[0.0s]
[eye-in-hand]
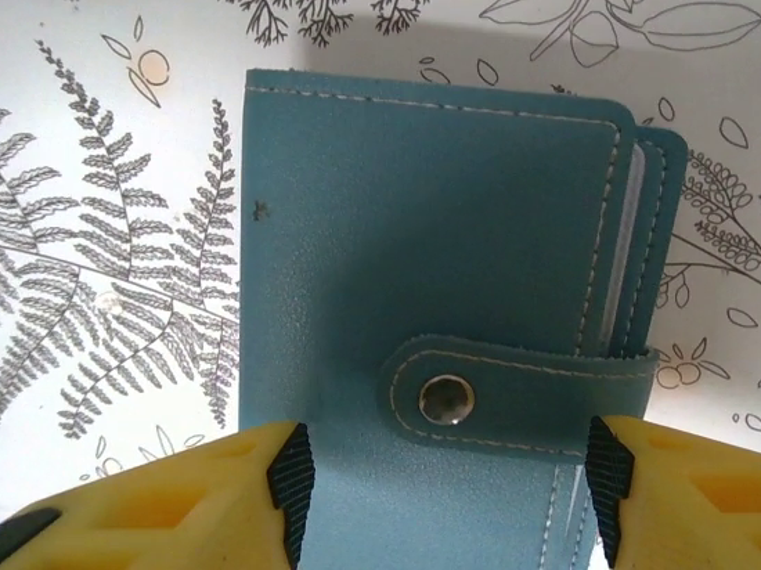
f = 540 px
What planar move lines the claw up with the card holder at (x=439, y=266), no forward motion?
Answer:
Left 2 millimeters / up 28 millimeters
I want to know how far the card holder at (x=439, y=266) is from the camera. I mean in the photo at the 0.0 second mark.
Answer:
92 millimeters
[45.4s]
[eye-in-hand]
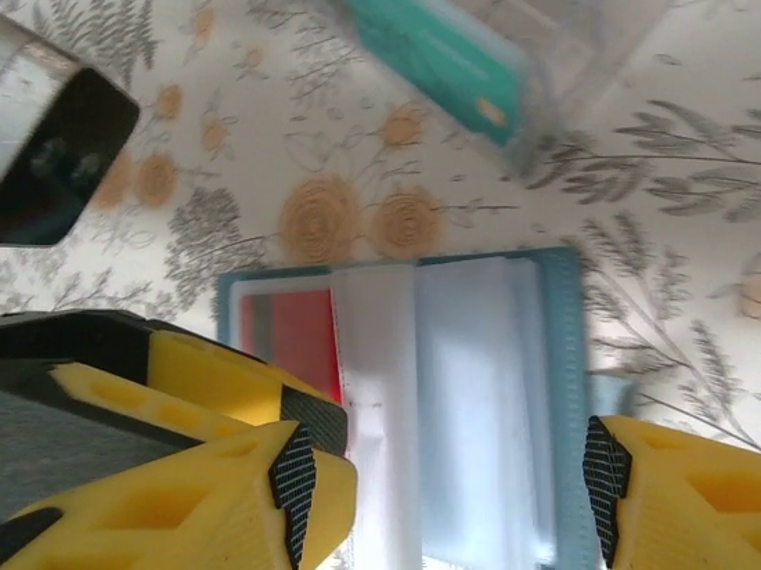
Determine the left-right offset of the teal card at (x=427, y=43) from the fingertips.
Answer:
Left 5 millimeters
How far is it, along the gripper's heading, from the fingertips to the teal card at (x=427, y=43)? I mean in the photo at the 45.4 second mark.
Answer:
106 millimeters
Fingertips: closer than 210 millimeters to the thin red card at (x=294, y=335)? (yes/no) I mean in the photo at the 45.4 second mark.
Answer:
Yes
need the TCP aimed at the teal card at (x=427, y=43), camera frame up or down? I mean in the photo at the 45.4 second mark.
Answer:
Up
